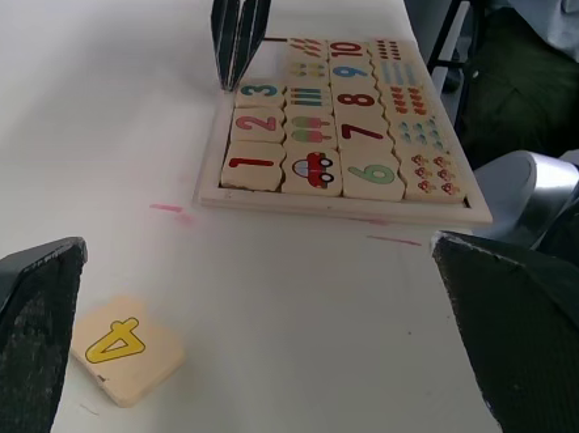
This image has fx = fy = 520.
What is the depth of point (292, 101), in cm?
29.6
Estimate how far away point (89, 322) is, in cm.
18.0
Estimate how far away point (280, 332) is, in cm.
17.9
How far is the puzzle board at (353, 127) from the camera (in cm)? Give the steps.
True size ≈ 12.7 cm
Edges: (215, 118), (454, 135)
Size in pixels = √((454 - 215)² + (135 - 118)²) = 240 px
Distance from the camera = focal length × true size / size in pixels = 520 × 12.7 / 240 = 27.5 cm
